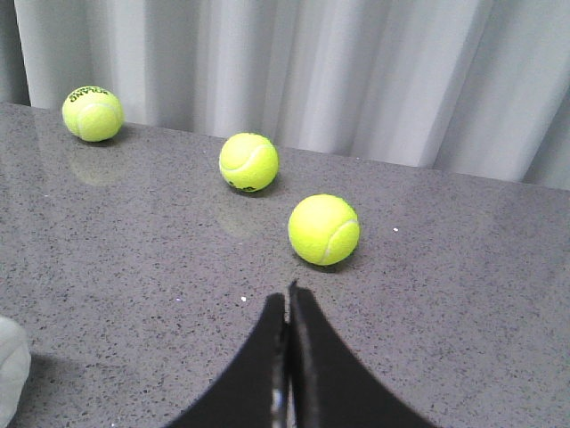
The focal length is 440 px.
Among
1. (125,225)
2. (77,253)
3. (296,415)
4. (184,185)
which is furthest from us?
(184,185)

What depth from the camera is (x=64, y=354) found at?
1.001 feet

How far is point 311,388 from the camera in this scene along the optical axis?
7.2cm

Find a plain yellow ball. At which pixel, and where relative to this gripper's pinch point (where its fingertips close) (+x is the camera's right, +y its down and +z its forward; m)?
[324,229], offset (0.035, -0.009, 0.270)

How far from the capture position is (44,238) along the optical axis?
0.40 metres

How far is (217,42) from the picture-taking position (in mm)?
561

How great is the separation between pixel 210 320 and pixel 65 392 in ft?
0.35

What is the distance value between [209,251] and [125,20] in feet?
1.08

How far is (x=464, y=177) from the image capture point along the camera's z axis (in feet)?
2.07

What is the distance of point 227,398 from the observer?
2.72 inches

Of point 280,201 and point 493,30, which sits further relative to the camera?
point 493,30

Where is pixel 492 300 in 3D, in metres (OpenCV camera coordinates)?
(0.198, 0.091, 0.416)

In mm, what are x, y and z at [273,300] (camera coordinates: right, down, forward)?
(-2, 24, 107)

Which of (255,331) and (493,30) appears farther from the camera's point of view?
(493,30)

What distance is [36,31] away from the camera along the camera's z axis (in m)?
0.57

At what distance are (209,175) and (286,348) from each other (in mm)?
456

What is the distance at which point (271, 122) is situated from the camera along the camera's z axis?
632 millimetres

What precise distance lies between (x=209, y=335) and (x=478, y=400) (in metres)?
0.20
